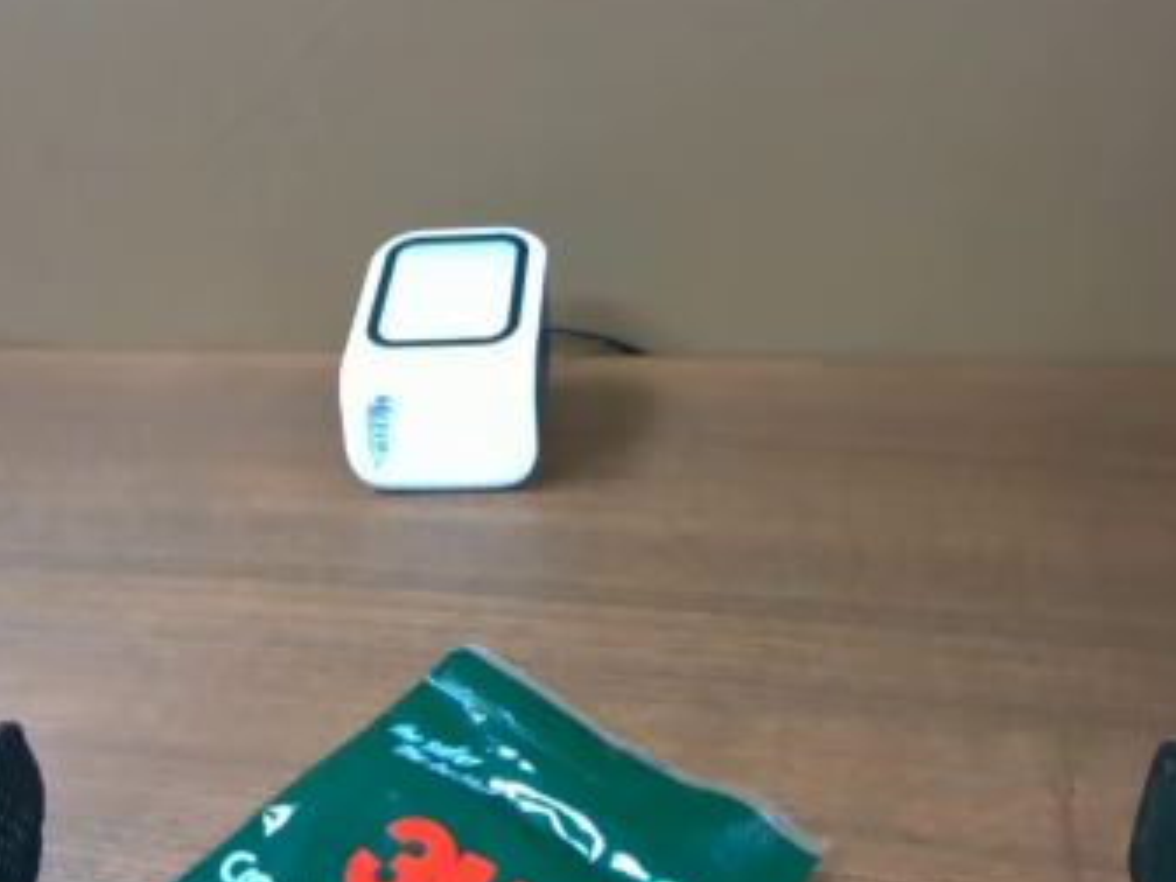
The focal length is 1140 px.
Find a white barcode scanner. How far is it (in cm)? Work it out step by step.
Location: (446, 330)
Edge pixels: (344, 358), (544, 358)
Size in the image = 544 − 344 = 200 px
Actual size ≈ 9.1 cm
Distance = focal length × actual size / size in the image = 1140 × 9.1 / 200 = 51.9 cm
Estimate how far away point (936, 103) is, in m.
0.560
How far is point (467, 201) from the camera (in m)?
0.630
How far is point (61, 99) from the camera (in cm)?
64.9
